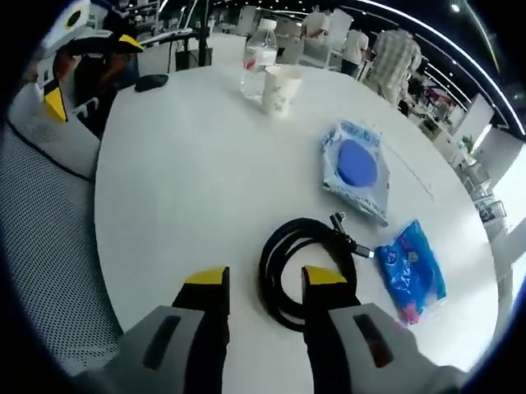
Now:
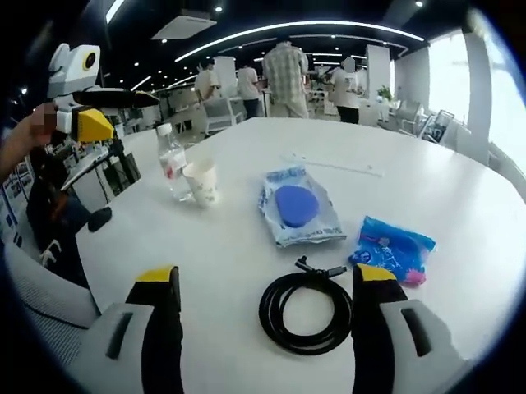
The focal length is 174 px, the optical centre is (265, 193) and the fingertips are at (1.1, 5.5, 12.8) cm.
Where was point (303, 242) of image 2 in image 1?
[349, 200]
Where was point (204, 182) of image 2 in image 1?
[282, 87]
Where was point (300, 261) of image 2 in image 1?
[337, 216]
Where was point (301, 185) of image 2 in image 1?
[369, 152]
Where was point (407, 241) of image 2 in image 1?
[428, 272]
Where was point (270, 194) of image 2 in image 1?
[338, 140]
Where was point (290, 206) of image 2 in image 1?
[351, 162]
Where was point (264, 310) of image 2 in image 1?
[269, 247]
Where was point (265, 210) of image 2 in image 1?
[327, 149]
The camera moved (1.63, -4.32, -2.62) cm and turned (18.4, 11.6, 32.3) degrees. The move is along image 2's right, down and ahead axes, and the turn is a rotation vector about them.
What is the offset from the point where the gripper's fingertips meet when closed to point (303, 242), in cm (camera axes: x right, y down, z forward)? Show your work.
Match in image 1: (349, 200)
Lens distortion: too large to triangulate
Depth ≈ 23.0 cm
Right of the camera ≈ 5.2 cm
Down from the camera ≈ 6.7 cm
From the fingertips = (right, down, depth) - fingertips = (5.2, 6.7, 23.0) - (1.1, 5.5, 12.8) = (4.1, 1.2, 10.2) cm
If I closed now, would that point be between the fingertips? no
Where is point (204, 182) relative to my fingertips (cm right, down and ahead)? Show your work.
Match in image 1: (282, 87)
Lens distortion: too large to triangulate
Depth ≈ 30.5 cm
Right of the camera ≈ -11.2 cm
Down from the camera ≈ -2.1 cm
From the fingertips = (right, down, depth) - fingertips = (-11.2, -2.1, 30.5) - (1.1, 5.5, 12.8) = (-12.3, -7.6, 17.7) cm
If I closed now, would that point be between the fingertips? no
